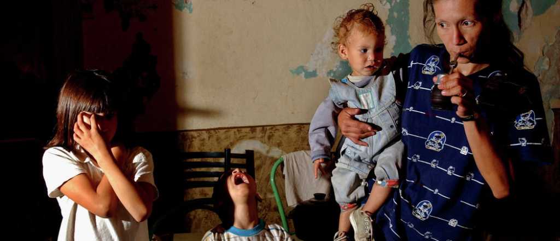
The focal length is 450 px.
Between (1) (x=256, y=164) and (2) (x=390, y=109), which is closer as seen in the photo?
(2) (x=390, y=109)

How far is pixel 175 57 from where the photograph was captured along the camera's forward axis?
3664 mm

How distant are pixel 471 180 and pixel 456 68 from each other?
1.31 ft

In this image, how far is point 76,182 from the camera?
1751 millimetres

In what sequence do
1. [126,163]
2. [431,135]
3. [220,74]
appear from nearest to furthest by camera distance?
[431,135] < [126,163] < [220,74]

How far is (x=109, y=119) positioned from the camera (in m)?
1.82

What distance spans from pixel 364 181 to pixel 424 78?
60cm

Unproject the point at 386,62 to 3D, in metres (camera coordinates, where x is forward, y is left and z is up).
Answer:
(2.11, -0.51, 0.27)

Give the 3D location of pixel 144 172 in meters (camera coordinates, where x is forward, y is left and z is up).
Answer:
(1.89, 0.57, -0.22)

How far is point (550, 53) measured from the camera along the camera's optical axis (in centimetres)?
398

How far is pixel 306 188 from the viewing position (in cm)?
321

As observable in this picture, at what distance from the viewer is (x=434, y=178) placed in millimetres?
1607

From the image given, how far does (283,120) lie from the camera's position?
12.7 feet

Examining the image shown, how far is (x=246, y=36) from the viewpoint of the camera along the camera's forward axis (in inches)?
147

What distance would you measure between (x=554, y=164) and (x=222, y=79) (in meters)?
3.11

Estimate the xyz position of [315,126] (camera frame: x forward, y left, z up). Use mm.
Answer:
(2203, -174, -31)

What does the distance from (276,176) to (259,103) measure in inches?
25.9

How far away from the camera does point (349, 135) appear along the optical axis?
79.2 inches

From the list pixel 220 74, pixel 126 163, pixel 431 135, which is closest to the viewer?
pixel 431 135

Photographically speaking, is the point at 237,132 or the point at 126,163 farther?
the point at 237,132

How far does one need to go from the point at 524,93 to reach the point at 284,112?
8.26 ft

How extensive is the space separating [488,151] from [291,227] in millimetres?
2898

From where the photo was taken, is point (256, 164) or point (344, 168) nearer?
point (344, 168)
